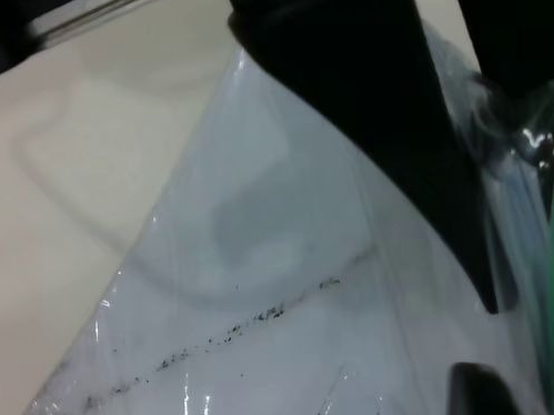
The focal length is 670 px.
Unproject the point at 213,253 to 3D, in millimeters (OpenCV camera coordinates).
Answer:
(-27, 20, 291)

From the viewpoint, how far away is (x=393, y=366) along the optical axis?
264 millimetres

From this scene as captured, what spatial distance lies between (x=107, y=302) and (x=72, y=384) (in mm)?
36

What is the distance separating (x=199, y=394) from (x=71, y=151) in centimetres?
12.8

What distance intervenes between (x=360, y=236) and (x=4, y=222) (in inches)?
6.33

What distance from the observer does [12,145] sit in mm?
324

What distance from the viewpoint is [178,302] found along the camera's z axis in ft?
0.940

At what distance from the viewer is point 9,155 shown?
0.323 meters

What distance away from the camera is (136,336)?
0.285m

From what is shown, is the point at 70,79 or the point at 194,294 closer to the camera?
the point at 194,294

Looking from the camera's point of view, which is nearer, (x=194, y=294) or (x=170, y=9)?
(x=194, y=294)

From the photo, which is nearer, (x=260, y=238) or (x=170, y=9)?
(x=260, y=238)

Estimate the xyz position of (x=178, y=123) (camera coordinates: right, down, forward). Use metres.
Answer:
(-0.045, -0.039, 0.314)

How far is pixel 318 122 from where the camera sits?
0.303 m

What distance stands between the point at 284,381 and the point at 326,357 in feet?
0.063

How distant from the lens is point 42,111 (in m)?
0.328

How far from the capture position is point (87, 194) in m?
0.309

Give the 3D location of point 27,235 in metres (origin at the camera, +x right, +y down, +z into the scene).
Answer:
(-0.112, 0.013, 0.308)

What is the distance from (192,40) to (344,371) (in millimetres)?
171

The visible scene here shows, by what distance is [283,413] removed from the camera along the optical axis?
265 mm

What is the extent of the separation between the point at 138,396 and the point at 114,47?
0.166 m
